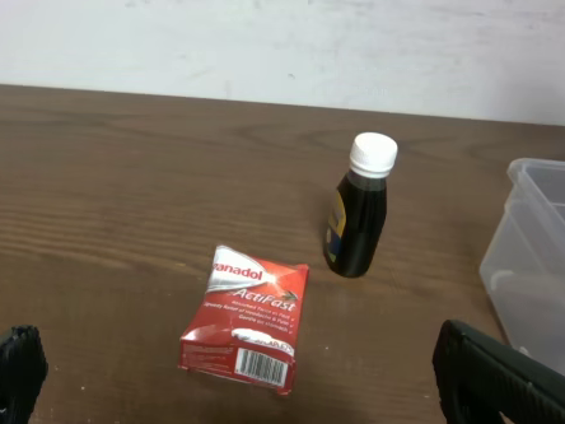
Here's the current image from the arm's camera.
> Which side of the red Panadol packet at (239,339), right or left from the camera's view, can a gripper come in from sideways with no risk of bumping the bottle at (360,199)?
left
> Is this statement true or false: the red Panadol packet at (239,339) is not to the left of the bottle at (360,199)?
false
